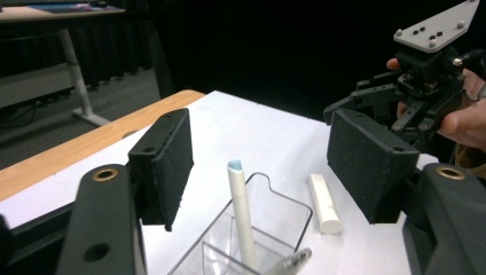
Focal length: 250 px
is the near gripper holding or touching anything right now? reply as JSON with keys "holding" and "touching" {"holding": null, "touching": null}
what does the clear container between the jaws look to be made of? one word Plastic
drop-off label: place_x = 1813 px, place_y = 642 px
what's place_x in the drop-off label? The label gives place_x as 1813 px.
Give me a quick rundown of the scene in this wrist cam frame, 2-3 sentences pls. Two dark gripper jaws frame a white tabletop with a clear plastic holder in front, which has a thin white stick with a blue tip standing in it. A short white cylindrical piece lies on the table nearby. At the right, a person's hand is by another black mechanical device, and the background is mostly dark.
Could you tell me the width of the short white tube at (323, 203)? It's about 2.3 centimeters across.
